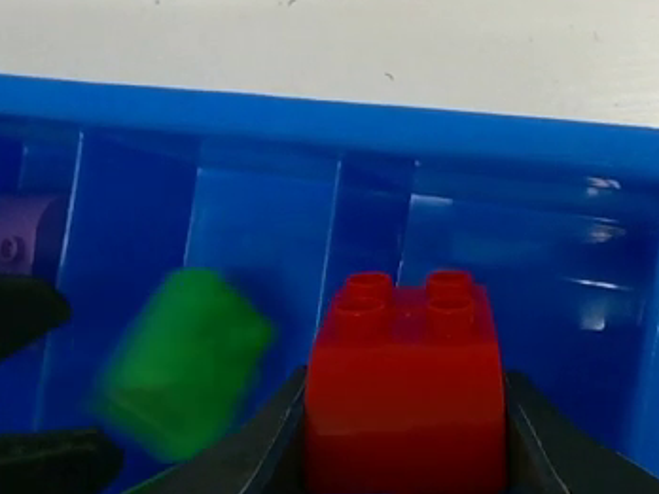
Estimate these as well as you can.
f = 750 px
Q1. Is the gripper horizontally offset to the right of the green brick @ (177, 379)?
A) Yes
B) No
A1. A)

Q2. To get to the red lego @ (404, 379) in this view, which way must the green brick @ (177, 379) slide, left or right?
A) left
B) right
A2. B)

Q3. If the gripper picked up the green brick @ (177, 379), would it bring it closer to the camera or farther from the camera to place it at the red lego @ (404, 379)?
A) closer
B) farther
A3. A)

